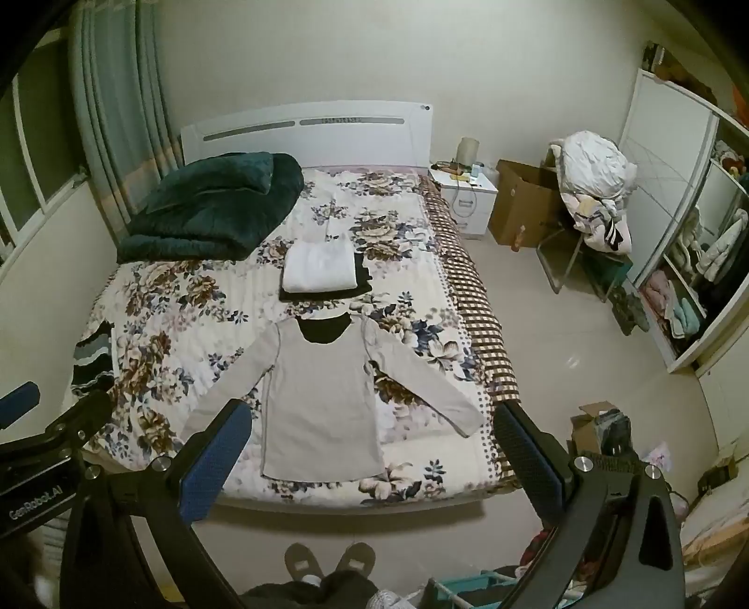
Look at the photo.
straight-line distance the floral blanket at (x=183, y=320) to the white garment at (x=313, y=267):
49.4 cm.
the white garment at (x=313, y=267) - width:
23.1 cm.
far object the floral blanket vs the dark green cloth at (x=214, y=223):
The dark green cloth.
